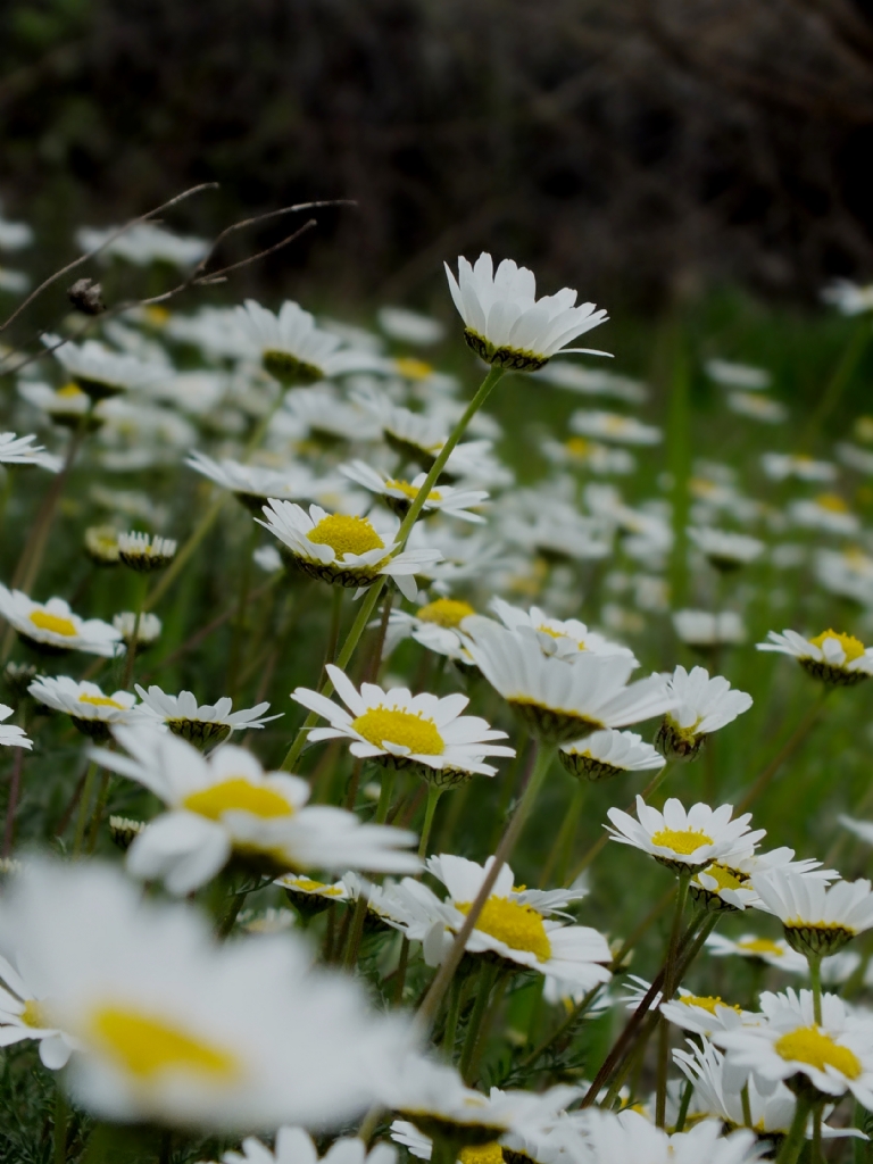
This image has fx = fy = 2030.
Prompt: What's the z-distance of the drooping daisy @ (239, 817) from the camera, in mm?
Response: 246

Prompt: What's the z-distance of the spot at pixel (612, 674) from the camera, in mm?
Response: 298

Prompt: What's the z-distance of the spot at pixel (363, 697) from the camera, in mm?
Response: 347

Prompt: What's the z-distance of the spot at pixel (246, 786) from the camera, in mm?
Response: 261

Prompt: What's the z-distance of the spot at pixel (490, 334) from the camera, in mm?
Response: 364

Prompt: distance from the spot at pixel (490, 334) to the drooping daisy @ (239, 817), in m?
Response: 0.143

